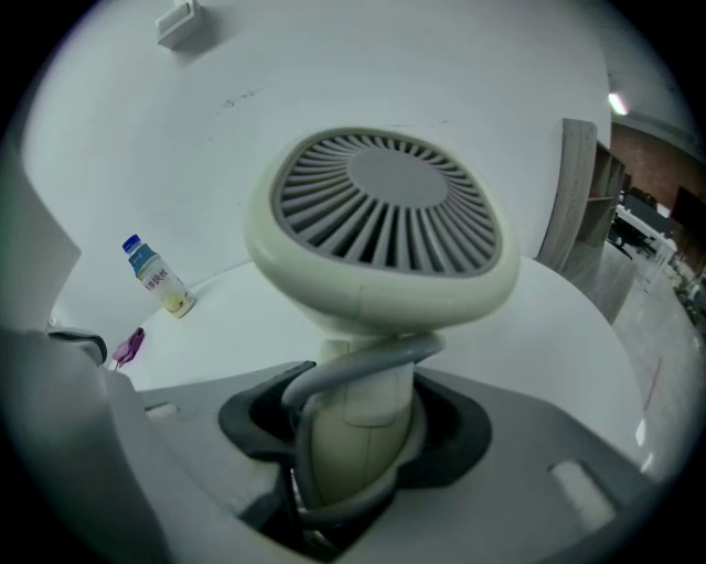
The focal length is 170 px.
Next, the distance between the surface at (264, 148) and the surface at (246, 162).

around 4.4 cm

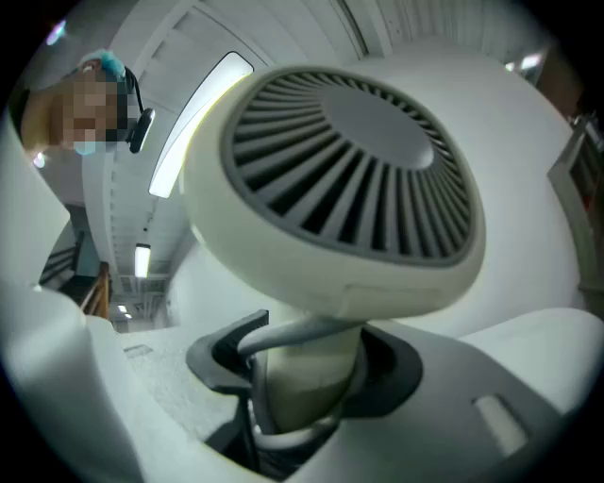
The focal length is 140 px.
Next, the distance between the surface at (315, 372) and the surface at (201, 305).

around 139.4 cm

